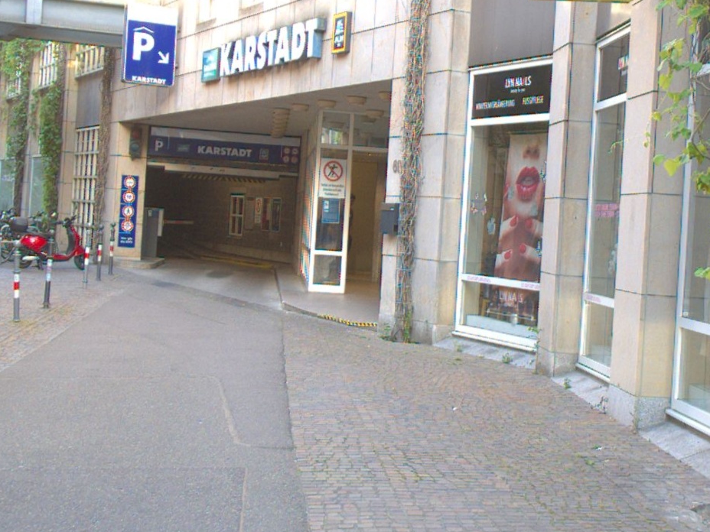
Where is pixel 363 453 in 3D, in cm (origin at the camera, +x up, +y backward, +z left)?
(-114, -795, -5)

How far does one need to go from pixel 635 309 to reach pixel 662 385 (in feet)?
1.98

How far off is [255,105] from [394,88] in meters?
6.26

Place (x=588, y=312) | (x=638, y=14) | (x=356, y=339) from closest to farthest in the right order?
(x=638, y=14), (x=588, y=312), (x=356, y=339)

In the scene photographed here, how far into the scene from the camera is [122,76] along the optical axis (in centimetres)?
2455

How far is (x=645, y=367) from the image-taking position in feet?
30.9

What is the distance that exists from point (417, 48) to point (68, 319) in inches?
239

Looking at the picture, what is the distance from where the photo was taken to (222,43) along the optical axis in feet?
74.2

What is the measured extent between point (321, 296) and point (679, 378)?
11.8 meters

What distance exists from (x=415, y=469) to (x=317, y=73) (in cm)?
1180

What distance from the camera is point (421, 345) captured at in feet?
48.7

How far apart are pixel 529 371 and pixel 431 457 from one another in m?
4.88

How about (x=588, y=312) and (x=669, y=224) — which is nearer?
(x=669, y=224)

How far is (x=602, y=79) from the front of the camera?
39.9 feet

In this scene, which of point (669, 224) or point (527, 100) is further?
point (527, 100)

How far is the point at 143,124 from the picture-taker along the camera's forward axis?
2921 cm

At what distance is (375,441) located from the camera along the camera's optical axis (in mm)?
8478

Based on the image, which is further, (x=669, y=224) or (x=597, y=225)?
(x=597, y=225)

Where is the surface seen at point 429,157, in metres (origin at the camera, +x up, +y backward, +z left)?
(1.29, -15.46, -0.94)

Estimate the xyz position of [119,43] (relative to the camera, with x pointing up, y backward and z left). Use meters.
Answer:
(4.81, -28.17, 5.35)

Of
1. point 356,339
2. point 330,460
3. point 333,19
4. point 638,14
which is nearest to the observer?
point 330,460

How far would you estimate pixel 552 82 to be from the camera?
12941 mm

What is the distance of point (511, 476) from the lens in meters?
7.52
